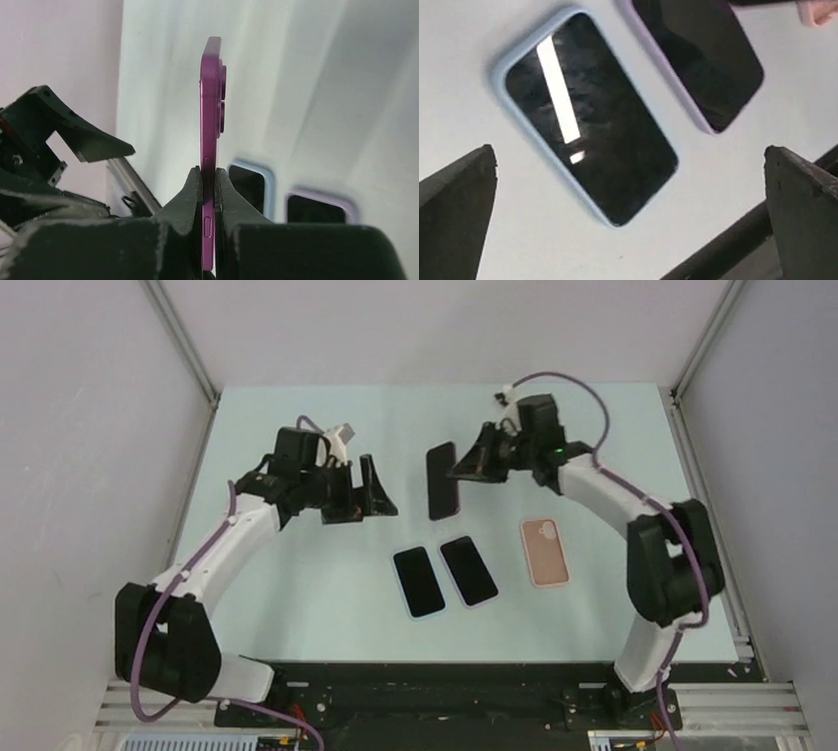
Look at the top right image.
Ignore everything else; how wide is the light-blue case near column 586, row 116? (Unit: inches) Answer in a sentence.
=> I'd put it at 2.9 inches.
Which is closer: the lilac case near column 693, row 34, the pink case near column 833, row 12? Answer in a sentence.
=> The lilac case is closer to the camera.
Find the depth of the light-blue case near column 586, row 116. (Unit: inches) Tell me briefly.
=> 12.2 inches, roughly.
